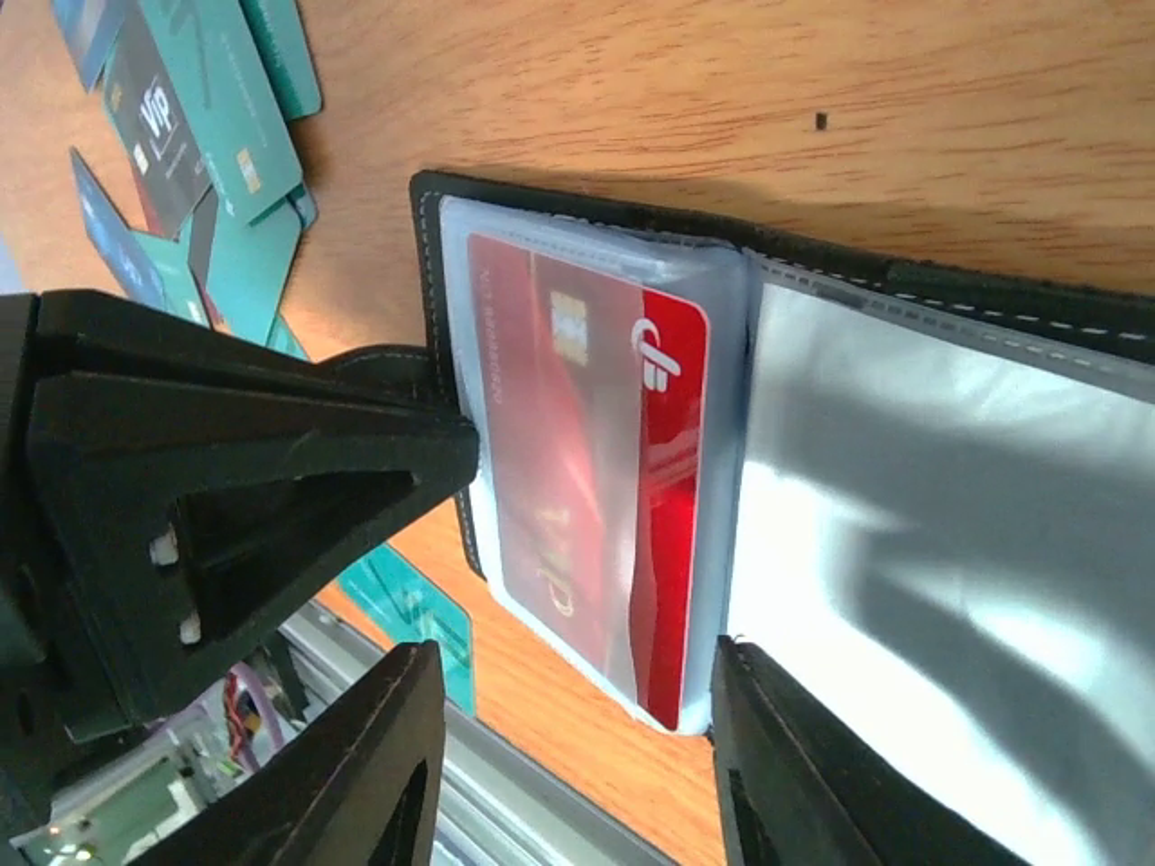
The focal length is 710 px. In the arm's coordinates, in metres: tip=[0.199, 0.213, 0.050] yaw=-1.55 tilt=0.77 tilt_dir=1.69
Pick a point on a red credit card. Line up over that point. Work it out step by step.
Red credit card: pixel (591, 356)
Going straight down, the gripper lands at: (695, 581)
Offset right in the image ≈ -0.023 m
Offset up in the image ≈ 0.031 m
Image right, in the arm's axes = (cos(yaw), sin(yaw)) = (cos(-1.55), sin(-1.55)) = (0.021, -1.000)
Image up, in the arm's axes = (-sin(yaw), cos(yaw)) = (1.000, 0.021)
Move = offset right × image right + offset up × image up = -0.023 × (0.021, -1.000) + 0.031 × (1.000, 0.021) = (0.031, 0.024) m
Goal = tip + move = (0.199, 0.213) + (0.031, 0.024) = (0.230, 0.237) m
Distance to move = √(0.031² + 0.024²) = 0.039 m
Already lined up (within 0.02 m)? 0.039 ≥ 0.02, so no
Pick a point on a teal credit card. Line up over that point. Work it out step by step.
Teal credit card: pixel (206, 46)
Going straight down, the gripper lands at: (695, 581)
Offset right in the image ≈ -0.161 m
Offset up in the image ≈ 0.073 m
Image right, in the arm's axes = (cos(yaw), sin(yaw)) = (cos(-1.55), sin(-1.55)) = (0.021, -1.000)
Image up, in the arm's axes = (-sin(yaw), cos(yaw)) = (1.000, 0.021)
Move = offset right × image right + offset up × image up = -0.161 × (0.021, -1.000) + 0.073 × (1.000, 0.021) = (0.070, 0.163) m
Goal = tip + move = (0.199, 0.213) + (0.070, 0.163) = (0.269, 0.376) m
Distance to move = √(0.070² + 0.163²) = 0.177 m
Already lined up (within 0.02 m)? 0.177 ≥ 0.02, so no
